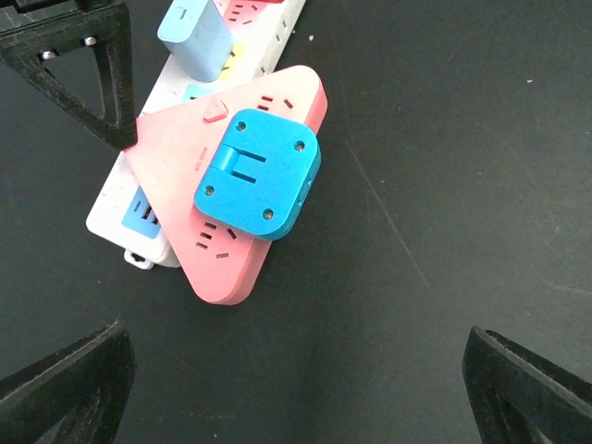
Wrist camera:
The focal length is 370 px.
How much left-right adjustment before the fingers are lined up with the pink block at (220, 259)? Answer in a sentence.
Taken left-right from the claw, the pink block at (220, 259) is located 4.3 centimeters left.
what depth is the light blue plug at (194, 31) at
Answer in a sentence.
The light blue plug at (194, 31) is at a depth of 22.7 centimeters.
How far must the end effector move forward until its tips are level with the pink block at (220, 259)? Answer in a sentence.
For the fingertips to be even with the pink block at (220, 259), the arm must advance 9.7 centimeters.
Hey, is the hand aimed at the light blue plug at (194, 31) to within about 4.7 centimeters?
Nope.
